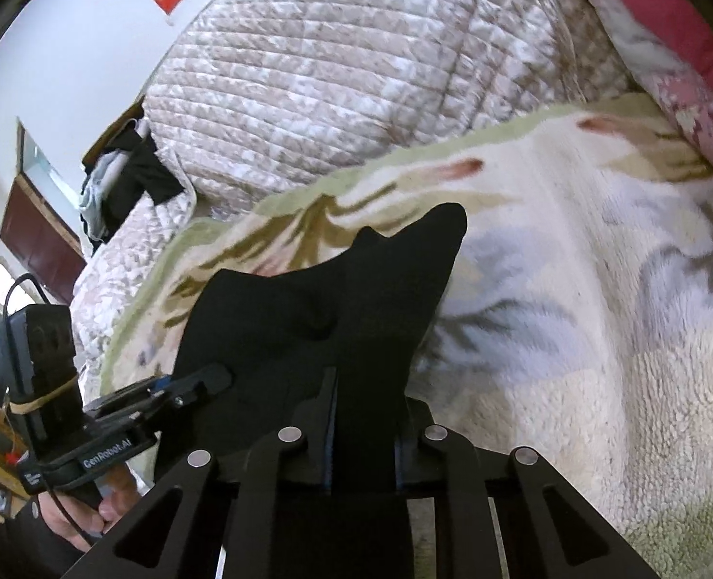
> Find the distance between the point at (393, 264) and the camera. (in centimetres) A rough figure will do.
16 centimetres
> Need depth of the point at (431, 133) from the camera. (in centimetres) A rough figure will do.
39 centimetres
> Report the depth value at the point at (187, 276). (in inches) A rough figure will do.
17 inches
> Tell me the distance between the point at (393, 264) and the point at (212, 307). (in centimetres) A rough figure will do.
13 centimetres
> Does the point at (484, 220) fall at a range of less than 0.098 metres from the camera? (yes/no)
no
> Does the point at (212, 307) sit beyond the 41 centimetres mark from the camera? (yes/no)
no
